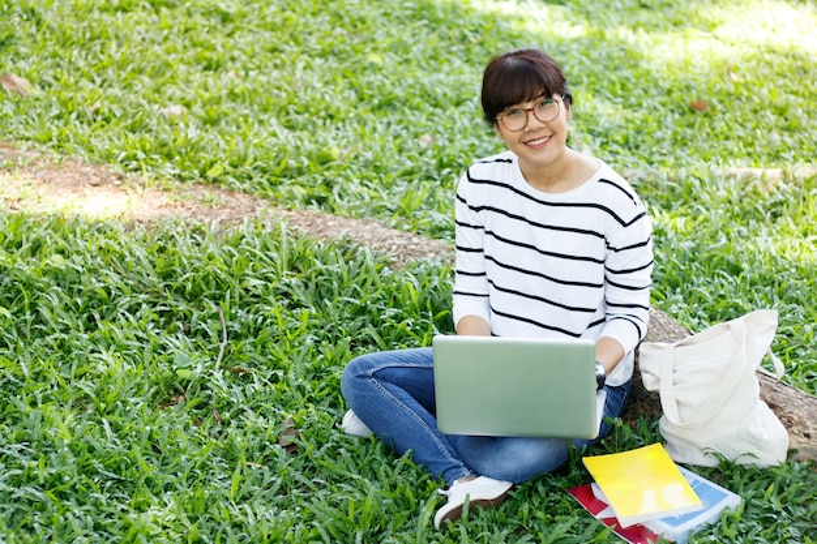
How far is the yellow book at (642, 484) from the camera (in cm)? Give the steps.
Edges: (583, 458), (702, 507)
Real size ≈ 35.1 cm
Apparent size = √((702 - 583)² + (507 - 458)²) = 129 px
Focal length ≈ 1020 px
Distance from the camera = focal length · real size / apparent size = 1020 · 35.1 / 129 = 277.5 cm
